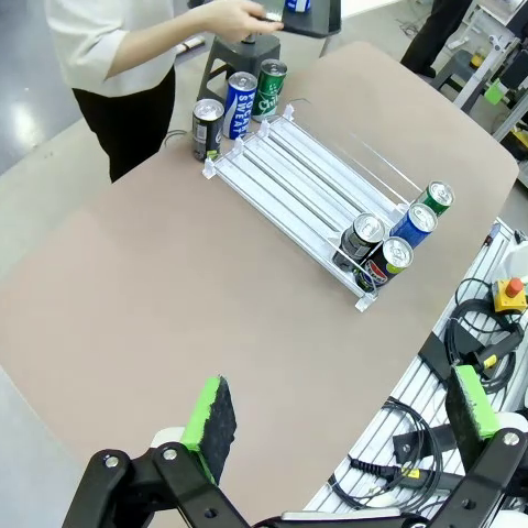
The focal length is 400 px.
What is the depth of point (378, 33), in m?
2.705
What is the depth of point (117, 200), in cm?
63.1
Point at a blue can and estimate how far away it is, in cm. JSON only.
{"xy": [242, 83], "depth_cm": 64.9}
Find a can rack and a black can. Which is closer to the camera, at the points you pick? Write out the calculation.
Can rack: at (299, 184), depth ≈ 74.1 cm
Black can: at (362, 235), depth ≈ 58.3 cm
Depths: 58.3 < 74.1
Answer: black can
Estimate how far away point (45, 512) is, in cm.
100.7
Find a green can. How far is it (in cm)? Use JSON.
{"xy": [272, 76], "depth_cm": 68.4}
